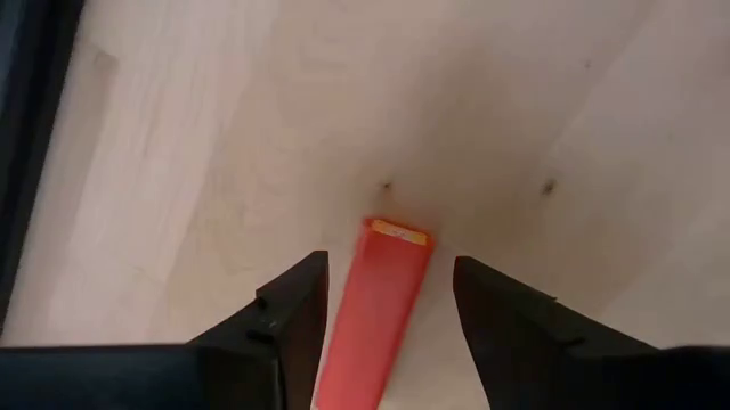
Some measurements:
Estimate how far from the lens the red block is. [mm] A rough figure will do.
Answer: 123 mm
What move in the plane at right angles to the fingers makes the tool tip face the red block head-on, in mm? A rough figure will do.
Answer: left by 6 mm; down by 18 mm
